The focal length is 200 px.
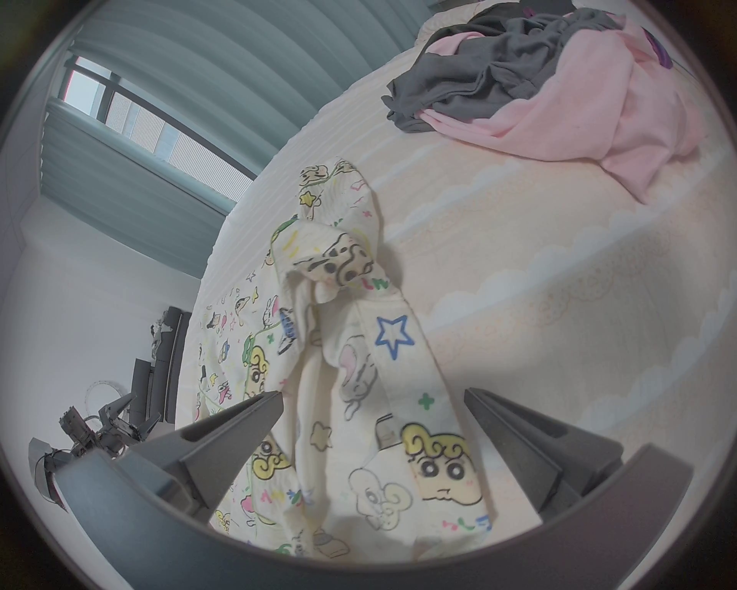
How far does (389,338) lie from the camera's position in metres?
0.116

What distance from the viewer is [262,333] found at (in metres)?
0.204

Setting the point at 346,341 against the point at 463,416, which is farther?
the point at 346,341

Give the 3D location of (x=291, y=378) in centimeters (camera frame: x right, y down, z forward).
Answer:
(-5.5, 6.0, 13.3)

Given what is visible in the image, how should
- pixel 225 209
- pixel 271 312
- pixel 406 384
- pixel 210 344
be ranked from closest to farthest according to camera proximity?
pixel 406 384
pixel 271 312
pixel 210 344
pixel 225 209

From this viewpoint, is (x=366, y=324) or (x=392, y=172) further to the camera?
(x=392, y=172)

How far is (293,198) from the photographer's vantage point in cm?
32.8

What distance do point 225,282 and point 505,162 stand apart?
0.567m

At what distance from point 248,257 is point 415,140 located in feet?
1.219

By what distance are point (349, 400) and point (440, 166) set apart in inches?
7.56

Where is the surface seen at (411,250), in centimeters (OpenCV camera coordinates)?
(3.0, -3.1, 13.3)

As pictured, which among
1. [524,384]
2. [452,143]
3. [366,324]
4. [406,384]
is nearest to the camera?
[524,384]

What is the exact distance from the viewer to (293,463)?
12.0cm

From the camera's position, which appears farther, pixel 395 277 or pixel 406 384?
pixel 395 277

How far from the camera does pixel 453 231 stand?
11.8 cm

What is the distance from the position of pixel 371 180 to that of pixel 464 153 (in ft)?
0.318

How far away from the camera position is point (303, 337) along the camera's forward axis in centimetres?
12.2

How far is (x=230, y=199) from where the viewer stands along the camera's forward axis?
1342 millimetres

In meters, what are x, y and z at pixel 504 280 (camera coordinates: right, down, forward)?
(0.071, -0.007, 0.090)

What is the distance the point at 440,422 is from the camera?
0.279 ft

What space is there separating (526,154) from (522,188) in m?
0.030

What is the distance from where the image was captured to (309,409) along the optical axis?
12.8 centimetres

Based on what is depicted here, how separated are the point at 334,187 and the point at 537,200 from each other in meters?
0.201
